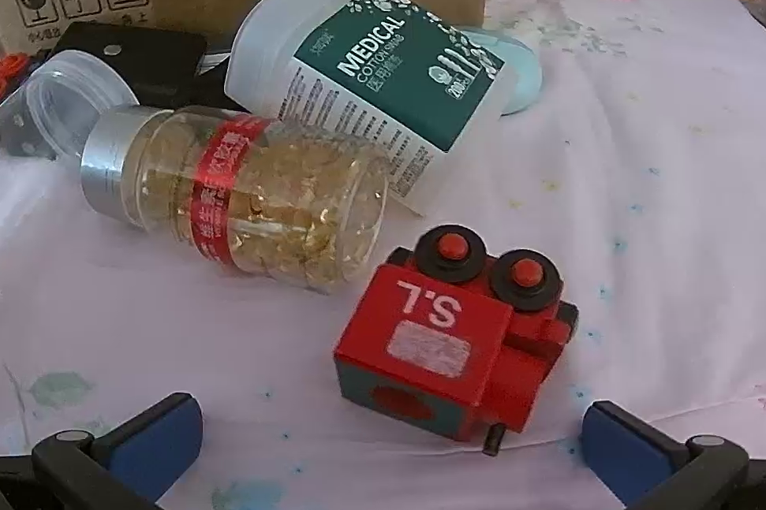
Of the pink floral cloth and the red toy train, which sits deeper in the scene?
pink floral cloth
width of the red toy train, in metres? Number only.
0.048
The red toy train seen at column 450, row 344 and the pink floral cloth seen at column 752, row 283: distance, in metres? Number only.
0.125
